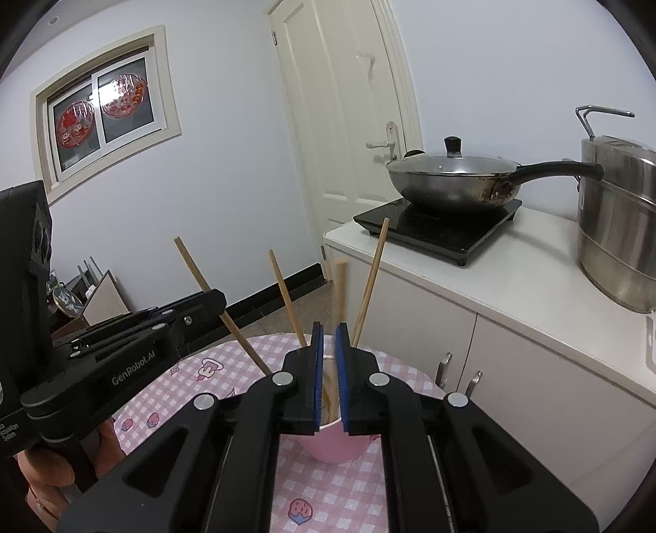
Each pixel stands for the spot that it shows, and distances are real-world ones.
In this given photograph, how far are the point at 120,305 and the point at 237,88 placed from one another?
1.467 metres

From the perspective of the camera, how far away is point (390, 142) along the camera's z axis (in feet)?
2.861

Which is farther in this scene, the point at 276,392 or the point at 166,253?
the point at 166,253

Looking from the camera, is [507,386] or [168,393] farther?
[168,393]

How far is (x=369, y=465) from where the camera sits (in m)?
0.209

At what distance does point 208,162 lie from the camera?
1299mm

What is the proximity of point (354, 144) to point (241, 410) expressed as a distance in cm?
118.9

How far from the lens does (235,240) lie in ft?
5.081

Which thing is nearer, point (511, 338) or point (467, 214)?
point (511, 338)

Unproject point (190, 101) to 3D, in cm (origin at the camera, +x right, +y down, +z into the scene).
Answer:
(-80.3, -98.2, 109.7)

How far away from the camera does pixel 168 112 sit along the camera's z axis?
3.465ft

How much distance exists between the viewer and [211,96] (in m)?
1.151

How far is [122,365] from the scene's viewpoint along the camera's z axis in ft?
0.218

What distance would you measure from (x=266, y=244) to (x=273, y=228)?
0.119 meters

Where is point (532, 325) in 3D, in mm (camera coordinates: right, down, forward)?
(259, 73, 236)

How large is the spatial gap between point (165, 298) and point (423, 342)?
155.7cm

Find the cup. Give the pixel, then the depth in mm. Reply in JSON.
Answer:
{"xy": [331, 445], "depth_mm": 187}

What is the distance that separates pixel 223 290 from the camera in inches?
63.23

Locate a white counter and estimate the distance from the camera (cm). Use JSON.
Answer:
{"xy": [512, 283], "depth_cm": 31.2}

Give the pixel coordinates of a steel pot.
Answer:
[619,225]

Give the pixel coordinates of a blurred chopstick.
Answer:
(340, 294)

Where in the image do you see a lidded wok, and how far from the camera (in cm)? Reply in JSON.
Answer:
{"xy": [451, 180], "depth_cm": 38.1}
